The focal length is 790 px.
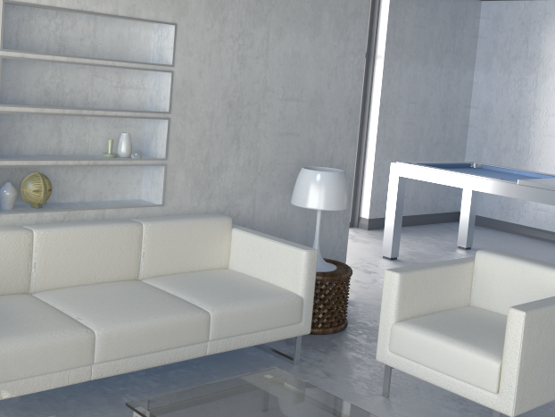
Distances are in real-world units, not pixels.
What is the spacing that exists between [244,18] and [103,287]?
1716mm

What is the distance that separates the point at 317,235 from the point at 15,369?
6.85 ft

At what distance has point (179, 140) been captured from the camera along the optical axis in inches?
171

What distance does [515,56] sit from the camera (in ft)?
27.4

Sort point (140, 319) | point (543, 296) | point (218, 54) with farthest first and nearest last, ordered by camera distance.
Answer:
point (218, 54)
point (543, 296)
point (140, 319)

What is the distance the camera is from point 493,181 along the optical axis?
586 centimetres

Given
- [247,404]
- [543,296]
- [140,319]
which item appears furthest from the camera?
[543,296]

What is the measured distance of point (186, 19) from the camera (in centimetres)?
423

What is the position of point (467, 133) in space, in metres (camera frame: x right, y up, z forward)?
(2.15, 0.85, 8.84)

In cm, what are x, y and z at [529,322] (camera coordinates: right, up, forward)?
(101, -46, 317)

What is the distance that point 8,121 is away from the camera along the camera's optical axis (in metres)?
3.92

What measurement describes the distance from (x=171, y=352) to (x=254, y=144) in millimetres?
1579

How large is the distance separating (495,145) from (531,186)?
120 inches

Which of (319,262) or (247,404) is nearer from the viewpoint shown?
(247,404)

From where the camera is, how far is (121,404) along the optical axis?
136 inches

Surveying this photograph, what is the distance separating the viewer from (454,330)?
11.6 ft

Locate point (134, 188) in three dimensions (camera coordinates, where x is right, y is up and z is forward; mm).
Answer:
(-797, 112, 4459)

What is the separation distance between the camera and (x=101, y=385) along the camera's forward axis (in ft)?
11.9

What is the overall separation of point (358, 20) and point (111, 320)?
8.85ft

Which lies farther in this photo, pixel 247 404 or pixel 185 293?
pixel 185 293

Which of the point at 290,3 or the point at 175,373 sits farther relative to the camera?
the point at 290,3

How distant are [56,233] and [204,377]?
964 millimetres

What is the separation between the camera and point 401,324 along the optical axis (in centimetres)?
363
